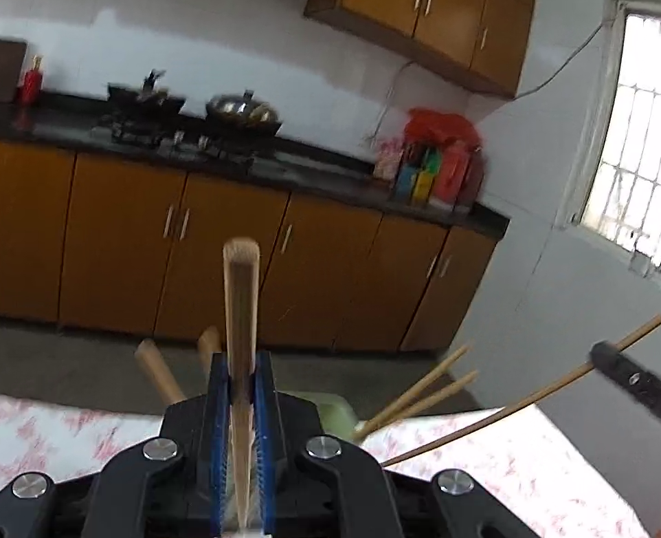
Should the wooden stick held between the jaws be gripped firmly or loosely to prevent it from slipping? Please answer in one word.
Firmly
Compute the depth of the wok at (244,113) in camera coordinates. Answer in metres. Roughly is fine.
1.5
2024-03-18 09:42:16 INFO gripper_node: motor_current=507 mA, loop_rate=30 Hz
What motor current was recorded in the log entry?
The recorded motor current was 507 mA.
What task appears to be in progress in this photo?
The gripper appears to be picking up or placing a wooden stick over a table.
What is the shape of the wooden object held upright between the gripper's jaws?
It is long and slender, narrowing towards its lower end.
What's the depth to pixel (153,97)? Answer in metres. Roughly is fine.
1.2
